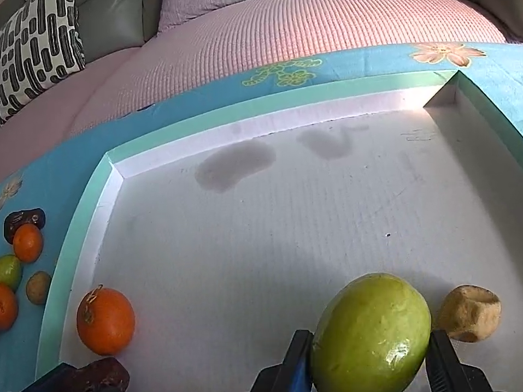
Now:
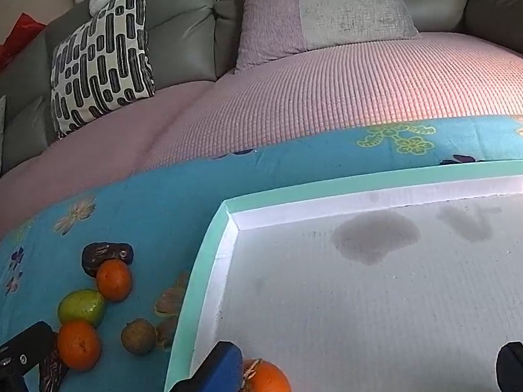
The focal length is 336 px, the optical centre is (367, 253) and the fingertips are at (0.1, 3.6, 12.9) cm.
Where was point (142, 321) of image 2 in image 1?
[41, 273]
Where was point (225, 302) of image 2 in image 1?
[104, 245]
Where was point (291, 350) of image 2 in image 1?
[148, 280]
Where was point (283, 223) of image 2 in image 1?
[159, 165]
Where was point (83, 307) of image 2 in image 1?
[2, 271]
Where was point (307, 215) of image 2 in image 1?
[178, 155]
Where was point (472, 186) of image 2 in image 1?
[339, 106]
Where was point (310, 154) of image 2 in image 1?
[197, 99]
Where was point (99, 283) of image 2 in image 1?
[15, 247]
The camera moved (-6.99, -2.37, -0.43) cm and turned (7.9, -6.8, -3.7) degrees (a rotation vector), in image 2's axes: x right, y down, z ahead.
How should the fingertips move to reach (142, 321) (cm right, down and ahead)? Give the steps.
Match in image 1: (41, 273)
Lens distortion: too large to triangulate
Estimated depth ≈ 19.1 cm
Right of the camera ≈ -15.6 cm
Down from the camera ≈ 4.7 cm
From the fingertips = (right, down, depth) − fingertips = (-15.6, 4.7, 19.1) − (0.1, 3.6, 12.9) = (-15.7, 1.1, 6.2) cm
Between the fingers? no
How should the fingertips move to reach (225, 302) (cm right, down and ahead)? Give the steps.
Match in image 1: (104, 245)
Lens distortion: too large to triangulate
Estimated depth ≈ 21.4 cm
Right of the camera ≈ -9.7 cm
Down from the camera ≈ 3.4 cm
From the fingertips = (right, down, depth) − fingertips = (-9.7, 3.4, 21.4) − (0.1, 3.6, 12.9) = (-9.8, -0.2, 8.5) cm
Between the fingers? no
